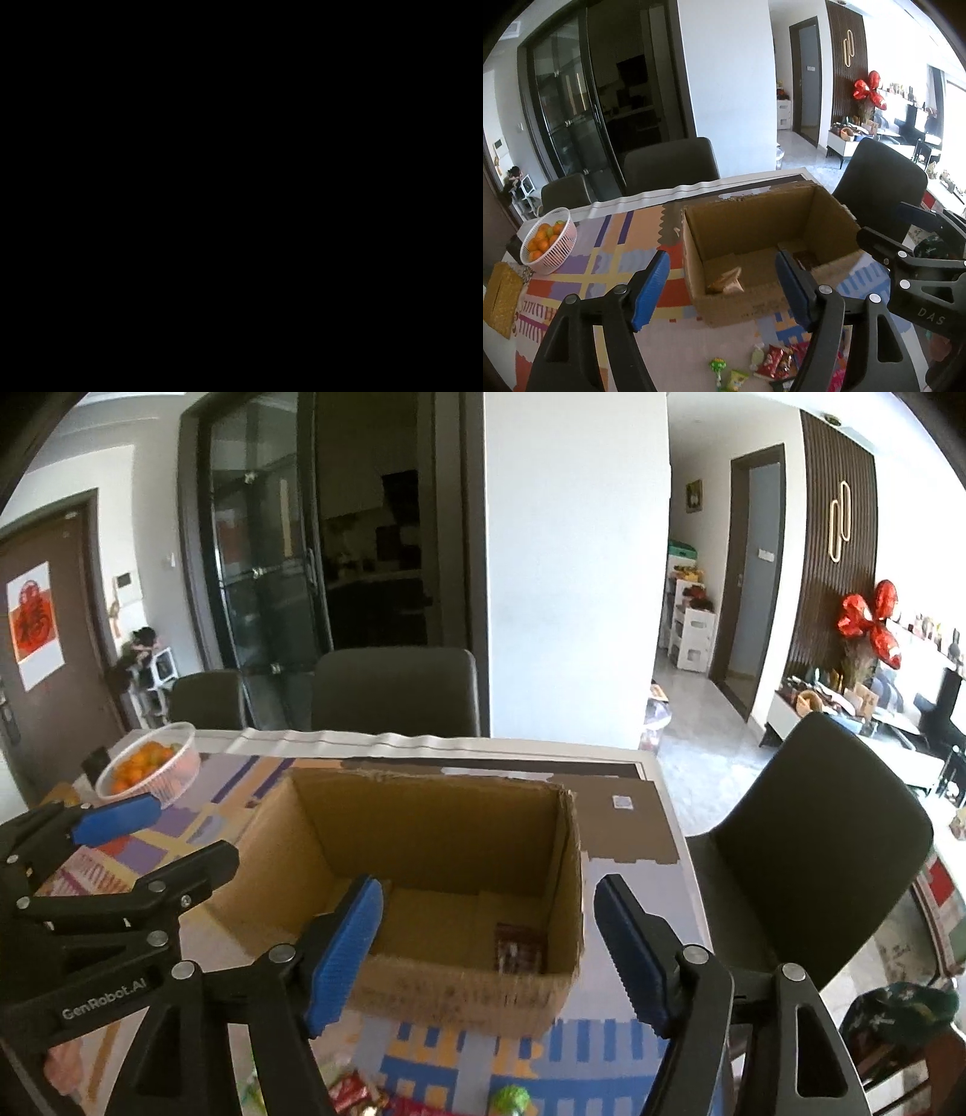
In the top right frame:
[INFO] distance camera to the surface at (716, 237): 32 cm.
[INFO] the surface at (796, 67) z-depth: 240 cm.
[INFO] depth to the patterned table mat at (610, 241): 43 cm.
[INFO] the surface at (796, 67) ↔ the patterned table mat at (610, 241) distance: 357 cm.
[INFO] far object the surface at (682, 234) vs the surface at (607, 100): The surface at (607, 100).
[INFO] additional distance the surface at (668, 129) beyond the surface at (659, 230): 94 cm.
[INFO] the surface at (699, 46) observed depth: 84 cm.
